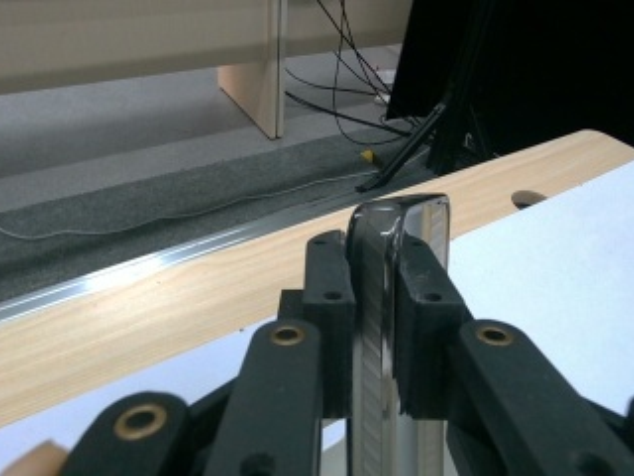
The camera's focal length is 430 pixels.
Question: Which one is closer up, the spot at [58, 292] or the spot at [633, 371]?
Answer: the spot at [633, 371]

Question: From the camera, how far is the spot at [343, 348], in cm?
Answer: 7.7 cm

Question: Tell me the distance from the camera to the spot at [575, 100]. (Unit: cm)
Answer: 115.7 cm

